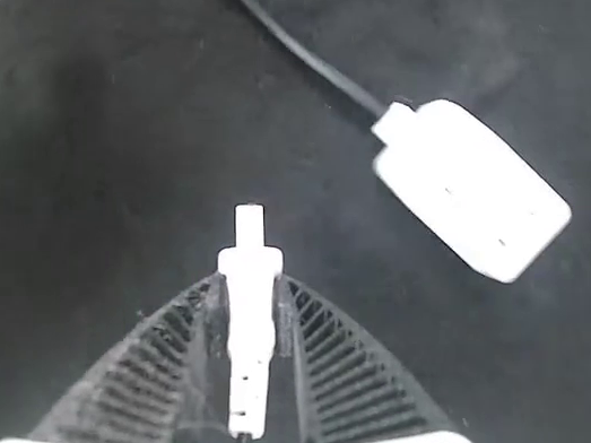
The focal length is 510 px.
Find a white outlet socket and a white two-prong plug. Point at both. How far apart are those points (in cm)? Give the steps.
White outlet socket: at (472, 187), depth ≈ 14.9 cm
White two-prong plug: at (245, 335), depth ≈ 12.0 cm
Difference in the image plane ≈ 7.4 cm
Depth difference = 14.9 − 12.0 = 2.9 cm
Straight-line distance = √(difference in the image plane² + depth difference²) = √(7.4² + 2.9²) = 7.9 cm
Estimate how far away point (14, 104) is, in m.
0.155
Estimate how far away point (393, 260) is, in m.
0.169
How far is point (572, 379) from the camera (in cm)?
17.7
